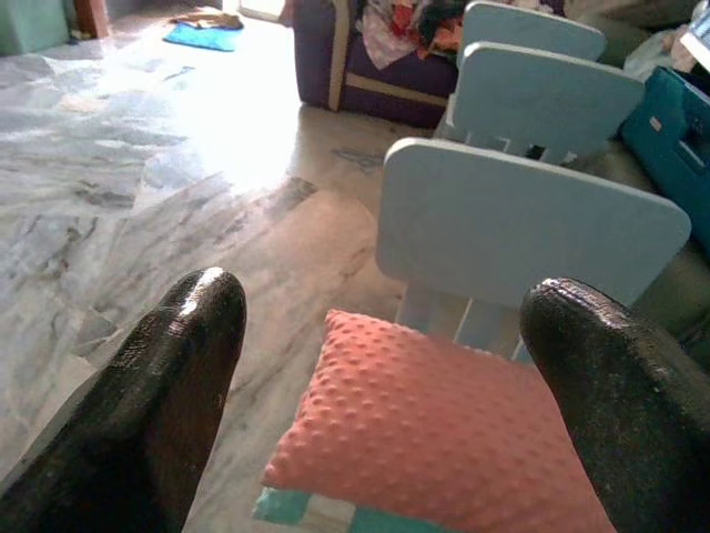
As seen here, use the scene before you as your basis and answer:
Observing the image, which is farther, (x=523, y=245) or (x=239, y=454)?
(x=239, y=454)

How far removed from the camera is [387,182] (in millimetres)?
538

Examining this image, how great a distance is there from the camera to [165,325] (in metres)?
0.074

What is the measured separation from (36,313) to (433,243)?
36.43 inches

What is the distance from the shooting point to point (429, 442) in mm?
452

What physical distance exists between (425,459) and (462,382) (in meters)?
0.100

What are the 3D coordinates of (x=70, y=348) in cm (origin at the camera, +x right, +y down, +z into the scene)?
(-61.5, 17.5, 94.9)

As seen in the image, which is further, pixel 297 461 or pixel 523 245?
pixel 523 245

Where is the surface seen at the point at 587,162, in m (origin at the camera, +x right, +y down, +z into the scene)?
(0.560, -0.254, 1.103)

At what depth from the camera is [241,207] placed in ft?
4.432

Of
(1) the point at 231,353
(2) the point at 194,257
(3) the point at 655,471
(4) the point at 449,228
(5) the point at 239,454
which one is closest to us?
(3) the point at 655,471

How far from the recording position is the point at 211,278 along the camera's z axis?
9.4cm

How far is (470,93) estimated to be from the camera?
91.1cm

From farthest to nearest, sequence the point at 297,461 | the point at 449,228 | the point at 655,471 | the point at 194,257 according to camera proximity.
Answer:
the point at 194,257, the point at 449,228, the point at 297,461, the point at 655,471

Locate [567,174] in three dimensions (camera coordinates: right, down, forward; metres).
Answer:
(0.238, -0.104, 0.515)

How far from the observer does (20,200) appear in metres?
1.226

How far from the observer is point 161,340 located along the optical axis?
7.0 centimetres

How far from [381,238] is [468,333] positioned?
198mm

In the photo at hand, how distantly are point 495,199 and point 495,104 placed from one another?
0.482m

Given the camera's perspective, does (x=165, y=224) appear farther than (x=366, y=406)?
Yes

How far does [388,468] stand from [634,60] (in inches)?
53.32

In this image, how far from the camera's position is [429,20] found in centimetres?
161.2

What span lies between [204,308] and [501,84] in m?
0.942
